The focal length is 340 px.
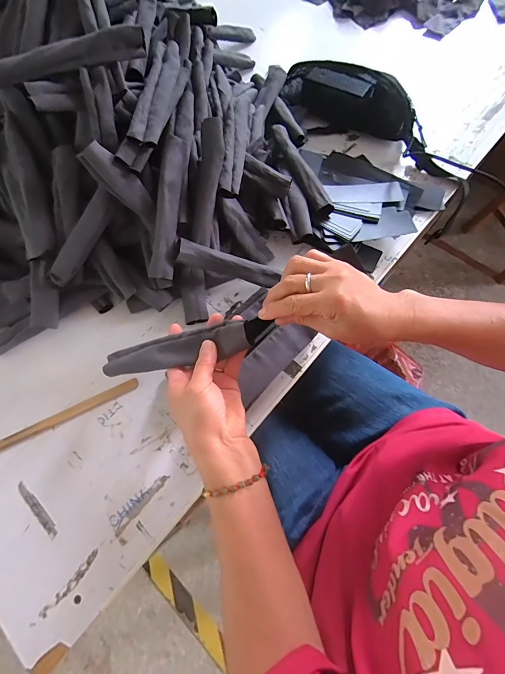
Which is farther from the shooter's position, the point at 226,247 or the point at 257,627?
the point at 226,247

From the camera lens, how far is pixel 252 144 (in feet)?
1.69

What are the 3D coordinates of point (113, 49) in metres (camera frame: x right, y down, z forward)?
(-0.170, -0.350, 0.367)

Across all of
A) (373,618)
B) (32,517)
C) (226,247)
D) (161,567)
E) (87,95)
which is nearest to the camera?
(373,618)

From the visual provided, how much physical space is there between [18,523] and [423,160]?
824 mm

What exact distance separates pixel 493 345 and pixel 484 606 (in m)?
0.23

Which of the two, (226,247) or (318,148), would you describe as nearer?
(226,247)

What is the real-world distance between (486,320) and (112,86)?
50.6cm

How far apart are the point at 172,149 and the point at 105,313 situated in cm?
25.9

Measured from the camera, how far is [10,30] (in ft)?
1.21

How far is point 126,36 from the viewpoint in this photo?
36.3cm

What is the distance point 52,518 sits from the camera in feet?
1.42

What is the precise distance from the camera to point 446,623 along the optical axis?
227 millimetres

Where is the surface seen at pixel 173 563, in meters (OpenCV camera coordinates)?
(-0.244, 0.672, 1.097)

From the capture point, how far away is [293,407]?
56.0cm

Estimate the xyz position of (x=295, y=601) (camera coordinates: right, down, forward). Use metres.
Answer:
(0.035, 0.223, 0.320)

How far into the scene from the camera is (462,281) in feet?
4.66

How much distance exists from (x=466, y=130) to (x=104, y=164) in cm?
69.7

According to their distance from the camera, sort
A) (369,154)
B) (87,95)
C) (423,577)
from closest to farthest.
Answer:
(423,577), (87,95), (369,154)

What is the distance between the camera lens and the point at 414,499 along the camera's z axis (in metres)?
0.34

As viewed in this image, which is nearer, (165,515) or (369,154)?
(165,515)

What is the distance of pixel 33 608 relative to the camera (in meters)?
0.41

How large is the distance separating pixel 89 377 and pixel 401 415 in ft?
1.48
